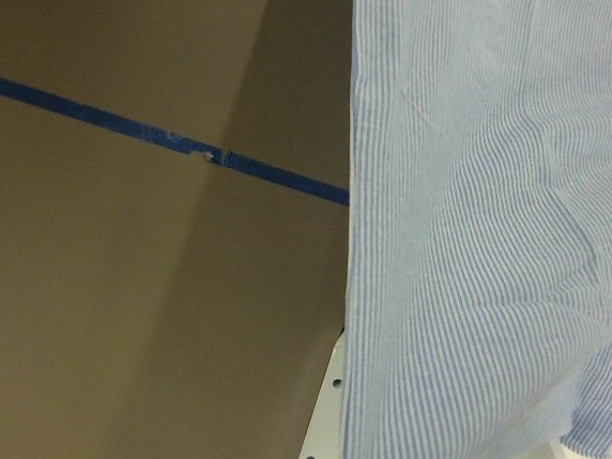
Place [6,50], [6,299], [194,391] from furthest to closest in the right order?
[194,391] > [6,299] > [6,50]

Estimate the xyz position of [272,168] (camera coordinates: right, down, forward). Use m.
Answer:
(-0.021, -0.038, 0.313)

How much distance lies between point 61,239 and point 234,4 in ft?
0.57

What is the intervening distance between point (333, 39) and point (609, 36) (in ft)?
0.54

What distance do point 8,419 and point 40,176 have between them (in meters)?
0.16

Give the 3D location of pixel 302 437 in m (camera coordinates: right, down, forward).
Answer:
(-0.003, 0.148, 0.352)

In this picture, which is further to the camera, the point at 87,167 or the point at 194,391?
the point at 194,391

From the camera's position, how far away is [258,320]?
0.33m

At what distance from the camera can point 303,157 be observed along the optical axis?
0.32 meters

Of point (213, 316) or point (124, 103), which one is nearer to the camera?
point (124, 103)

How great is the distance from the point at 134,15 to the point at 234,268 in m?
0.16

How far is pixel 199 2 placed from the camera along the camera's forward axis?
11.68 inches

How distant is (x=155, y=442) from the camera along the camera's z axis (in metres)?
0.34

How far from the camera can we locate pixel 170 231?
30.8 centimetres

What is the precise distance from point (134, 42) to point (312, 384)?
248 mm

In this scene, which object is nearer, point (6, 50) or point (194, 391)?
point (6, 50)

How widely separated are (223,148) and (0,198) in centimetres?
13.3

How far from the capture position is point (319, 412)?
351mm

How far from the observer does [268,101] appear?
0.31 meters

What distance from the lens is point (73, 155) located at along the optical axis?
0.967 feet

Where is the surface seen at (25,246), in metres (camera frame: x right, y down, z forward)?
(-0.169, 0.010, 0.301)

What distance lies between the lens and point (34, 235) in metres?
0.30

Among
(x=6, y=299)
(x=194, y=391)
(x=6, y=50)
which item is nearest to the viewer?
(x=6, y=50)
